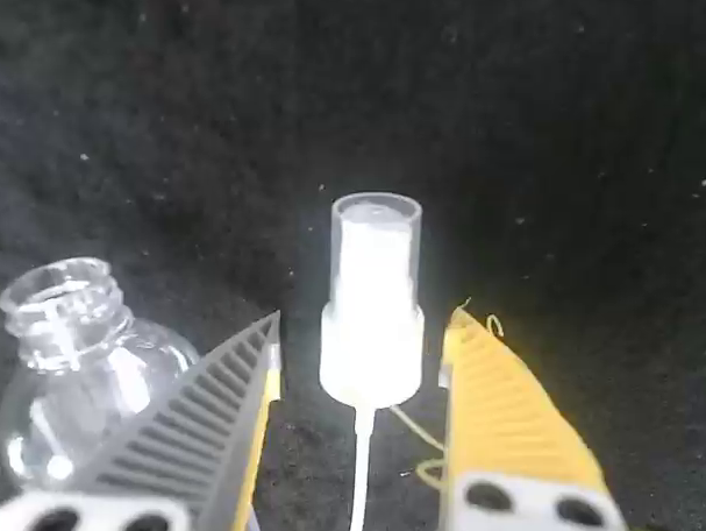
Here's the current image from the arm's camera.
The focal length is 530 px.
Less than 5 centimetres between the lens and the spot at pixel (225, 224)? True or false? False
Estimate the camera's range to the spot at pixel (432, 505). Answer in a sentence. The scene depth at the spot at pixel (432, 505) is 16.8 centimetres.
Does the camera see the spot at pixel (125, 440) from a shorter distance than the spot at pixel (570, 93)? True or false? True
depth from camera for the spot at pixel (498, 43)
Answer in a sentence. The distance between the lens and the spot at pixel (498, 43) is 10.6 centimetres.
which of the spot at pixel (157, 465) and the spot at pixel (106, 121) does the camera see from farther away
Answer in a sentence. Between the spot at pixel (157, 465) and the spot at pixel (106, 121), the one lying at greater depth is the spot at pixel (106, 121).
I want to know how far the spot at pixel (125, 440) is from the spot at pixel (570, 93). Reply in plain English. Straight-line distance, the spot at pixel (125, 440) to the spot at pixel (570, 93): 10.8 centimetres.
What is the direct line distance between the spot at pixel (225, 224) and the spot at pixel (498, 43)? Answer in a sentence. The distance separating the spot at pixel (225, 224) and the spot at pixel (498, 43) is roughly 7.0 centimetres.
